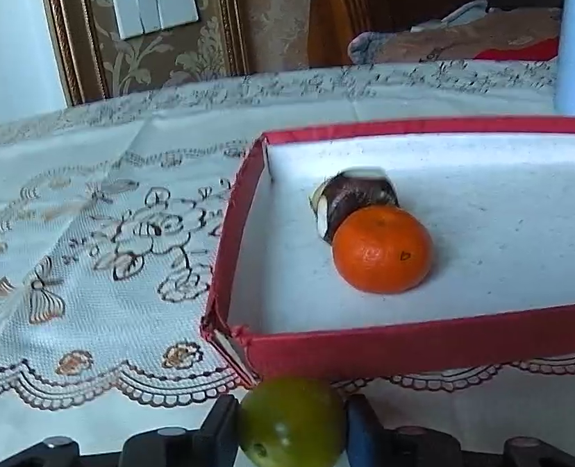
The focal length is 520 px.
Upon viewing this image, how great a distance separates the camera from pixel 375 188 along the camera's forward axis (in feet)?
0.836

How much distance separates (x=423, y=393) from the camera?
183mm

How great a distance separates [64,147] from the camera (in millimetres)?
493

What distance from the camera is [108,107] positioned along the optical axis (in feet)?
2.006

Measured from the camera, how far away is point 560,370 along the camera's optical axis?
181 millimetres

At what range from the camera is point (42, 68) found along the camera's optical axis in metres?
0.841

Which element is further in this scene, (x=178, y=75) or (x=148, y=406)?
(x=178, y=75)

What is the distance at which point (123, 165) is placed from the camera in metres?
0.419

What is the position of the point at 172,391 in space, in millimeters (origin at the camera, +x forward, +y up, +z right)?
(196, -62, -46)

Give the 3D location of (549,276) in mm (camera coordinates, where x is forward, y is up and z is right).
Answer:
(231, -19, 128)

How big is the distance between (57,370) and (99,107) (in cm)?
48.9

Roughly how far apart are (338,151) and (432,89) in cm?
23.9

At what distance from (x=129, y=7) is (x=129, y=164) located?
0.624 meters

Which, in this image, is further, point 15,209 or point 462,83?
point 462,83

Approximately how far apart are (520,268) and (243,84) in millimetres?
456

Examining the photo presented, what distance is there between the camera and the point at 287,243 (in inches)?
11.00

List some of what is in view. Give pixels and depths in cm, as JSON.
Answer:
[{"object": "green fruit", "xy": [292, 429], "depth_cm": 13.0}]

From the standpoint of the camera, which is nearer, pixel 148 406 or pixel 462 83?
pixel 148 406
